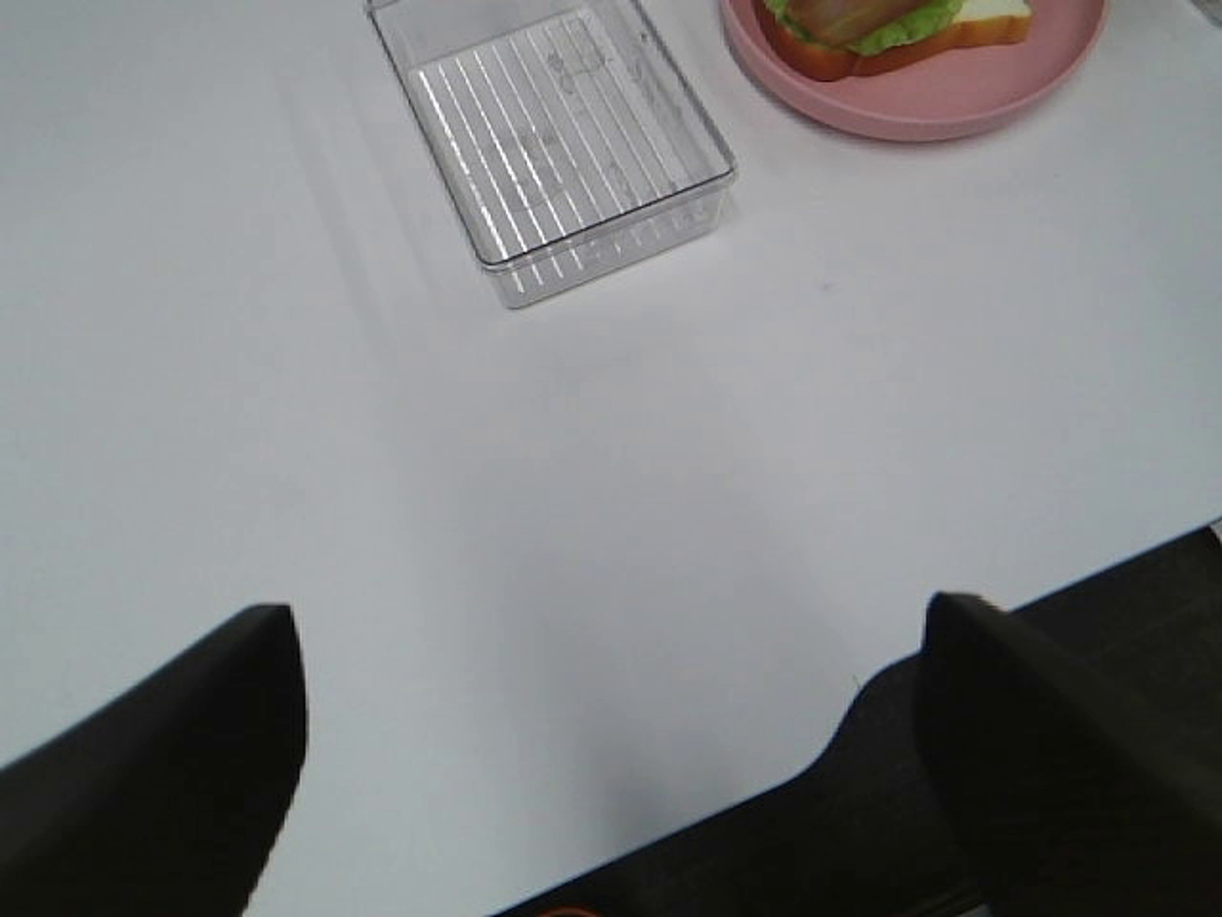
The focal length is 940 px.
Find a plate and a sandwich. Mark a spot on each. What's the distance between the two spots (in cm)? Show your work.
Plate: pixel (961, 94), depth ≈ 51.2 cm
Sandwich: pixel (833, 39), depth ≈ 49.8 cm
Gap in the image plane ≈ 7.6 cm
Depth gap = 51.2 - 49.8 = 1.4 cm
Distance = √(gap in the image plane² + depth gap²) = √(7.6² + 1.4²) = 7.7 cm
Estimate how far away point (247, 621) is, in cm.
11.0
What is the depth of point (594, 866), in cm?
37.3
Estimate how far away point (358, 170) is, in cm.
51.9
